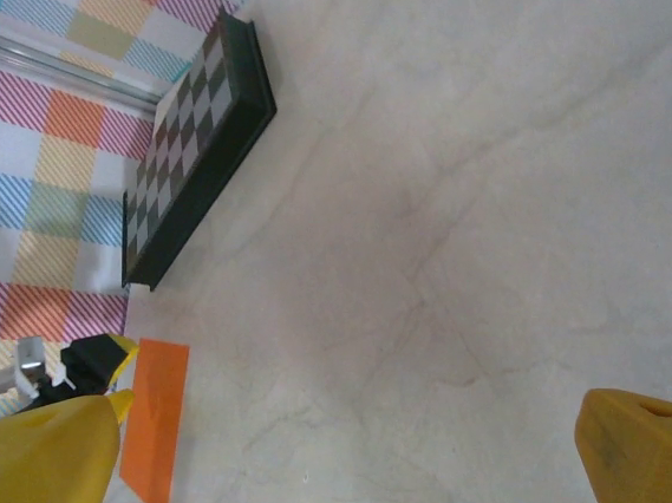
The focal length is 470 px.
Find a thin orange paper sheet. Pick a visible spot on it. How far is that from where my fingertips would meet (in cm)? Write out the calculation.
Where the fingertips would meet: at (345, 418), depth ≈ 9.3 cm
Thin orange paper sheet: at (148, 459), depth ≈ 56.6 cm
Forward = object depth - fingertip depth = 56.6 - 9.3 = 47.3 cm
Right of the fingertips ≈ -23.5 cm
Down from the fingertips ≈ 23.1 cm
Distance = √(forward² + right² + down²) = √(47.3² + (-23.5)² + 23.1²) = 57.6 cm
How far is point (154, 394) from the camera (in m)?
0.593
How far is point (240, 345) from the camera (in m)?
0.441
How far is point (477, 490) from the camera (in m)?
0.230
